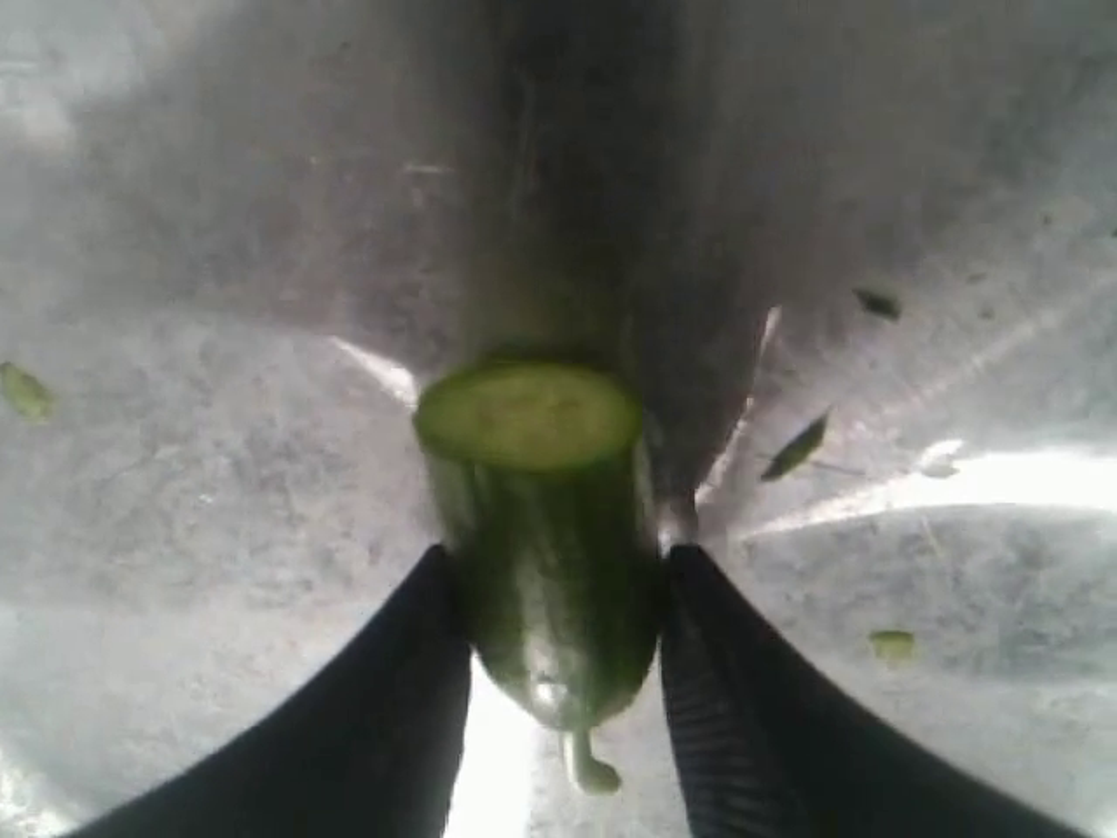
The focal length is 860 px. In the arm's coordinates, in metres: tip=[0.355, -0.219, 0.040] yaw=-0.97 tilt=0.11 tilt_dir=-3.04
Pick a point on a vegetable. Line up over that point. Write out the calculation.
Vegetable: pixel (533, 507)
Where the gripper would land: (567, 608)
Error right in the picture ≈ -0.004 m
Error up in the picture ≈ 0.027 m
Picture right, in the arm's axes = (cos(yaw), sin(yaw)) = (cos(-0.97), sin(-0.97)) = (0.565, -0.825)
Picture up, in the arm's axes = (-sin(yaw), cos(yaw)) = (0.825, 0.565)
Move = error right × picture right + error up × picture up = -0.004 × (0.565, -0.825) + 0.027 × (0.825, 0.565) = (0.020, 0.019) m
Target = tip + move = (0.355, -0.219) + (0.020, 0.019) = (0.375, -0.200) m
Length of the move = √(0.020² + 0.019²) = 0.028 m
Lined up already (within 0.02 m)? 0.028 ≥ 0.02, so no
